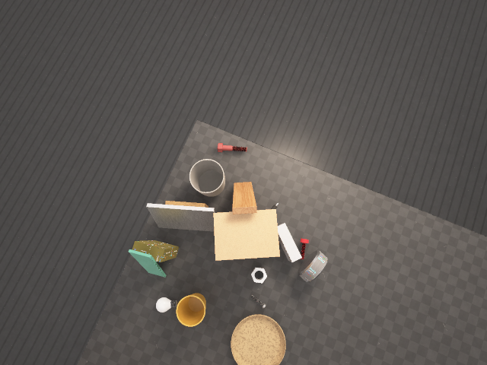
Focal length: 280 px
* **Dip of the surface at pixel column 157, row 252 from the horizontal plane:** 1°
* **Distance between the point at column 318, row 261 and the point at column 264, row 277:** 15.5cm
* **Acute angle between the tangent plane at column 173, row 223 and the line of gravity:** 22°
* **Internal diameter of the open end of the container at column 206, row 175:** 8.7cm
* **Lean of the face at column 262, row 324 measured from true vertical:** 90°
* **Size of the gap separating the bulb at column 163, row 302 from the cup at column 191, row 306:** 1.9cm
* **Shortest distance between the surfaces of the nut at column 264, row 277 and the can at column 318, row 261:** 8.3cm
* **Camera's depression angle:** 79°
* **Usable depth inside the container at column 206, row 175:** 10.1cm
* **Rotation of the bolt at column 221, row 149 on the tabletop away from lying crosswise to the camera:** 4°
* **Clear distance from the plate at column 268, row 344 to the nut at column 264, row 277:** 8.0cm
